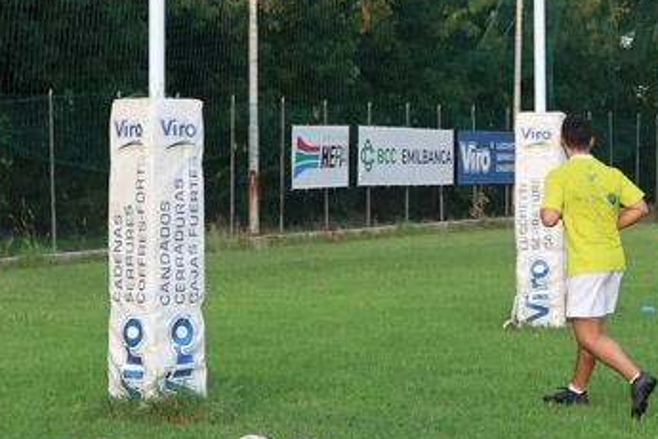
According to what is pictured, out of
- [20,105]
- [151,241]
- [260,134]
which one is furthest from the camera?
[260,134]

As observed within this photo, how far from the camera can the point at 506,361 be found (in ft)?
36.8

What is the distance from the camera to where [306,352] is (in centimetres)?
1196

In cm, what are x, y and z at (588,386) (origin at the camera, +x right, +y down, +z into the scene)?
(174, 112, 992)

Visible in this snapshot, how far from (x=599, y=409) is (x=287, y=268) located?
40.2 ft

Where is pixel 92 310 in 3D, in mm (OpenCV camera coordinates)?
(-2405, 928, 15454)

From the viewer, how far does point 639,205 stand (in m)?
8.83

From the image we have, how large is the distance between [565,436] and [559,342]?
4086 mm

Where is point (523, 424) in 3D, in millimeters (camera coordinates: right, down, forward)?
(1129, 1191, 8602)

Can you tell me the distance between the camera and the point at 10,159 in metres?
23.8

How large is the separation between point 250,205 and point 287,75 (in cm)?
404

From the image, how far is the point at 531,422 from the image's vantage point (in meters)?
8.67

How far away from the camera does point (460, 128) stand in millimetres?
32053

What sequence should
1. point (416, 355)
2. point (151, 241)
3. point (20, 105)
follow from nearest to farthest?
1. point (151, 241)
2. point (416, 355)
3. point (20, 105)

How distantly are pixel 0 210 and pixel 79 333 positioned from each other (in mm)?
10564

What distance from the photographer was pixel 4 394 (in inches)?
391

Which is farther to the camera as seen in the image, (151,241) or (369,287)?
(369,287)

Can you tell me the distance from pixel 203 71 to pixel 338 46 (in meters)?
3.59

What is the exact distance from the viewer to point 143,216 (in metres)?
8.99

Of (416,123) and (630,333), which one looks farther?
(416,123)

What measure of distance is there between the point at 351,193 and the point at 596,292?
20211 millimetres

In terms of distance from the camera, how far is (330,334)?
42.9ft

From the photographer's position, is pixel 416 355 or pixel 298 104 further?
pixel 298 104
